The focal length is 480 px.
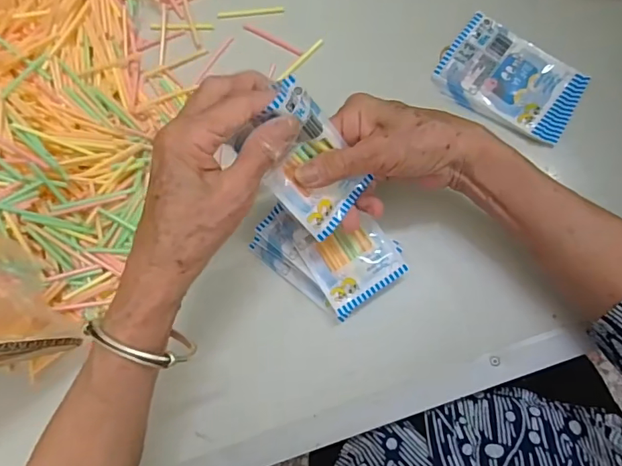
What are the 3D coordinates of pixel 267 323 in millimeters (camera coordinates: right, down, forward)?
(-34, 75, 405)

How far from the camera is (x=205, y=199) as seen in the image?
0.268 metres

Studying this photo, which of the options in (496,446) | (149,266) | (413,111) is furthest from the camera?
(496,446)

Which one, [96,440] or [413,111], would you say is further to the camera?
[413,111]

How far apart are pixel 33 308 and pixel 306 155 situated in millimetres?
252

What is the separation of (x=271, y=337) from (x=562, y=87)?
0.316 meters

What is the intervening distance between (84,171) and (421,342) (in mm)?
327

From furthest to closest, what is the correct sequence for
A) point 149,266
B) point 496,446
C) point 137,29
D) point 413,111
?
point 137,29, point 496,446, point 413,111, point 149,266

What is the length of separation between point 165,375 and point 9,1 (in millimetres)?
367

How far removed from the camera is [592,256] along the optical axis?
0.286 meters

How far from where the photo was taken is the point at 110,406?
28.2cm

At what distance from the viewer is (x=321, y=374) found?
1.284ft

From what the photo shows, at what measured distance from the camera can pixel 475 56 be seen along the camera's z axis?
40.1cm

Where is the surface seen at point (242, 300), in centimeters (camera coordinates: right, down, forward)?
(-5.5, 5.7, 41.1)

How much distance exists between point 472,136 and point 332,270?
14.7 cm

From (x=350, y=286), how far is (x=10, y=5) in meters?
0.402

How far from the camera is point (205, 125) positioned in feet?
0.893

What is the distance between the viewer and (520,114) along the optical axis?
38.5 centimetres

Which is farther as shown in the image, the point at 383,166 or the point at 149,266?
the point at 383,166

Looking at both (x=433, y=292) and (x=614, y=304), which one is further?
(x=433, y=292)

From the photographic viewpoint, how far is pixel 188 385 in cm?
40.5

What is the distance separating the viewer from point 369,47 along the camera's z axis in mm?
530

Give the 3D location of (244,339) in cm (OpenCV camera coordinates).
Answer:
(-5.3, 8.9, 40.6)
